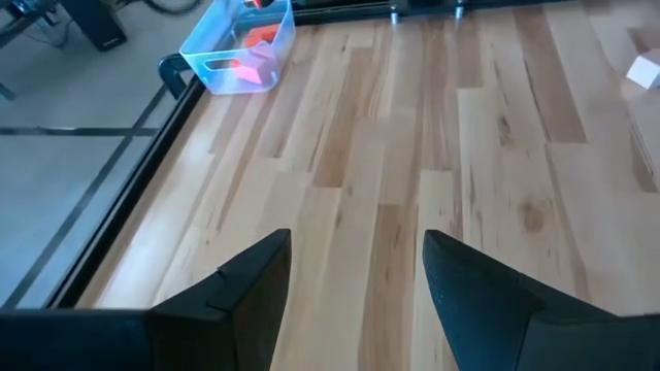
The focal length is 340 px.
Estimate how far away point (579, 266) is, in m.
0.291
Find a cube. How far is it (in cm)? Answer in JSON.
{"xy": [642, 71], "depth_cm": 38.7}
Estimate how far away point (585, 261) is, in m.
0.293
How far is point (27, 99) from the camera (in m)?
2.653
